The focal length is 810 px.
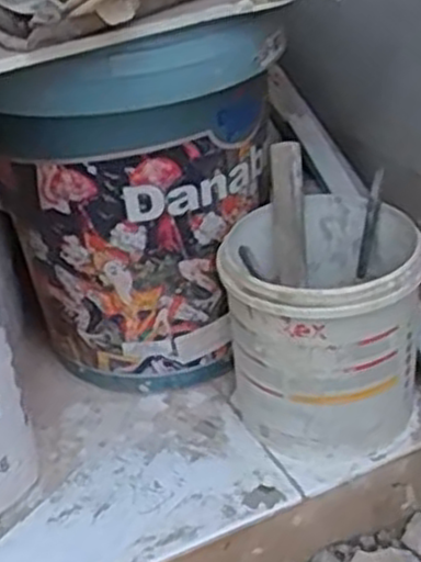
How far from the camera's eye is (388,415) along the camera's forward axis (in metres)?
0.753

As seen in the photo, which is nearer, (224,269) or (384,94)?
(224,269)

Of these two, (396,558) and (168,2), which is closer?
(168,2)

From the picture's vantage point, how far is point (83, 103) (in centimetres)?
67.0

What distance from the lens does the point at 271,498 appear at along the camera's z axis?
0.721 meters

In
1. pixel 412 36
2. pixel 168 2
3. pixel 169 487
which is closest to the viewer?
pixel 168 2

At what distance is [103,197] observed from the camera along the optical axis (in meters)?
0.741

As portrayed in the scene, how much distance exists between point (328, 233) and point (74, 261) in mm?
256

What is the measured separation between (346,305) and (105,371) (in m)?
0.310

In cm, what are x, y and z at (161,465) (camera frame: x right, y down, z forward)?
(-4.7, 17.9, 77.5)

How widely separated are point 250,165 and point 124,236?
0.457ft

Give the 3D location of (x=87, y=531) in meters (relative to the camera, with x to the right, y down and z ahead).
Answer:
(-0.111, 0.224, 0.714)

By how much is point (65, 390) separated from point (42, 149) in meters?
0.316

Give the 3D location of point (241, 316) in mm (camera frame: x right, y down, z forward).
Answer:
(28, 32, 715)

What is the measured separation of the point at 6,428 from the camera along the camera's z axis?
27.77 inches

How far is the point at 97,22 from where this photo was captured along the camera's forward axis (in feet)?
1.980

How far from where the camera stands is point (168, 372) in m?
0.856

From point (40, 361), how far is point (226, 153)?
0.350m

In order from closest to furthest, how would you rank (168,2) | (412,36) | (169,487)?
(168,2) < (169,487) < (412,36)

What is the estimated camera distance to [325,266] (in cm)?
84.5

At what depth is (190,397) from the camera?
856 mm

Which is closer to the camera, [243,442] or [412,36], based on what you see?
[243,442]

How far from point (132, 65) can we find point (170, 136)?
0.246ft
